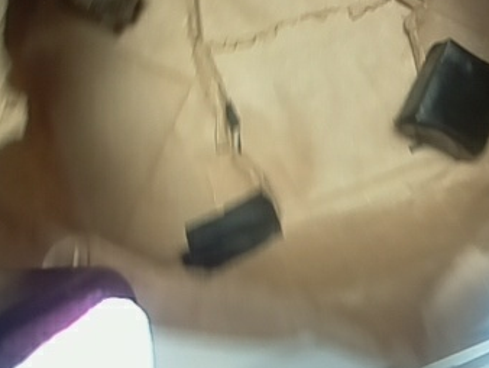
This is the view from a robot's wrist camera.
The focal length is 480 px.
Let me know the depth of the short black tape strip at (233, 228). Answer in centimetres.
Approximately 25.0 centimetres.
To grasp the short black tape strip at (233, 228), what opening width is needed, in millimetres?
Approximately 24 millimetres.
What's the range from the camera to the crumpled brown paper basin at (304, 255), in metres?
Approximately 0.237 metres.
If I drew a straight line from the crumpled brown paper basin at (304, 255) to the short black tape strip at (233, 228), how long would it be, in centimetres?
Approximately 4.1 centimetres.
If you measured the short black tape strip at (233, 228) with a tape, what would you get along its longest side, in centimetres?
Approximately 5.6 centimetres.
